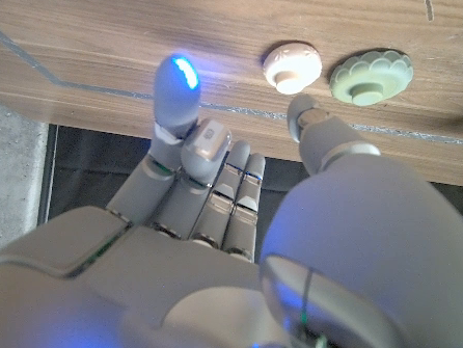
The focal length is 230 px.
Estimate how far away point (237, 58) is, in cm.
22.1
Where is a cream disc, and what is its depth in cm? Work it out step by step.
Pixel: (292, 67)
Edges: (277, 47), (307, 86)
Apparent size = √((307 − 277)² + (86 − 47)²) = 49 px
Physical size ≈ 4.2 cm
Depth = focal length × physical size / apparent size = 230 × 4.2 / 49 = 19.7 cm
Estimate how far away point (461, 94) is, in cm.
22.6
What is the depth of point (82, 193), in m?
0.618
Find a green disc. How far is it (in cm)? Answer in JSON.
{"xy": [371, 78], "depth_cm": 19.3}
